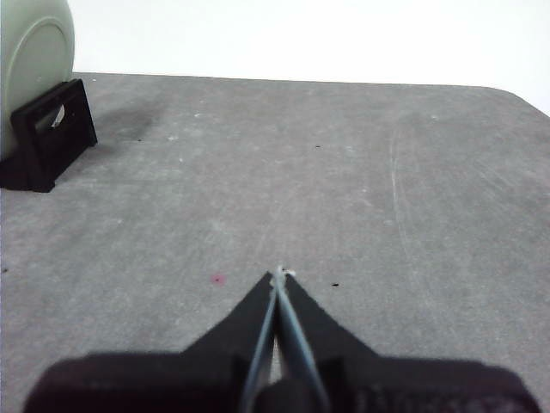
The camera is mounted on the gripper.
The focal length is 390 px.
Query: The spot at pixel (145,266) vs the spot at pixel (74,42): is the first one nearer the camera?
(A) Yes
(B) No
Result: (A) Yes
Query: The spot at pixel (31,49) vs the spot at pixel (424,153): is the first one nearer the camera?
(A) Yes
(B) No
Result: (A) Yes
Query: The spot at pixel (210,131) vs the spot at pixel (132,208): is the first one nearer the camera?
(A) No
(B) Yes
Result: (A) No
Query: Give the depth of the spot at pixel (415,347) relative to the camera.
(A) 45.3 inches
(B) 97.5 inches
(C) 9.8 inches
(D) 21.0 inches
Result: (C) 9.8 inches
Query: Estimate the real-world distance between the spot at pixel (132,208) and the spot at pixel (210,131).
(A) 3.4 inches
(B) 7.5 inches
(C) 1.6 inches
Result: (B) 7.5 inches
